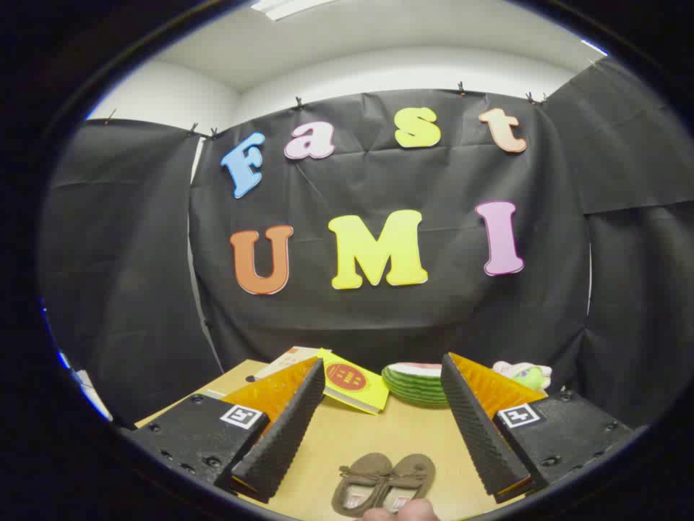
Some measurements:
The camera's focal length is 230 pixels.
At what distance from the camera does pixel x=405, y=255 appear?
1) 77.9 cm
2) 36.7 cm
1
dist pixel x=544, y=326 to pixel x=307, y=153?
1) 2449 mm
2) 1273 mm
2
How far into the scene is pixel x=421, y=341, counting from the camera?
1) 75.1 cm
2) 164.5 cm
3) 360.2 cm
1
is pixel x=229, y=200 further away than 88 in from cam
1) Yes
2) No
2
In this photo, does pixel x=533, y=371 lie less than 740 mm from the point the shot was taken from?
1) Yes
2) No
1
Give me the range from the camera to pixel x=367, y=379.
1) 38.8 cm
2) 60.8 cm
2
